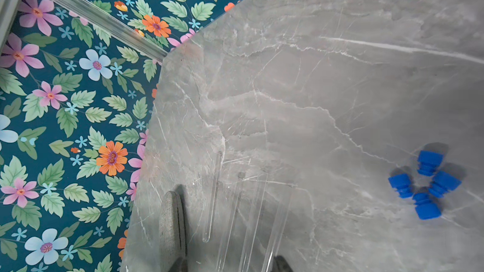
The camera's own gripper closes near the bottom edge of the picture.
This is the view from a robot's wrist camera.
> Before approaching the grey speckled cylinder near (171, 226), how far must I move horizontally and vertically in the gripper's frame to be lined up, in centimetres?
It's 10.6 cm left and 22.2 cm down in the gripper's frame.
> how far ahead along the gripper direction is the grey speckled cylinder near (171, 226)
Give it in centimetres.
24.2 cm more.
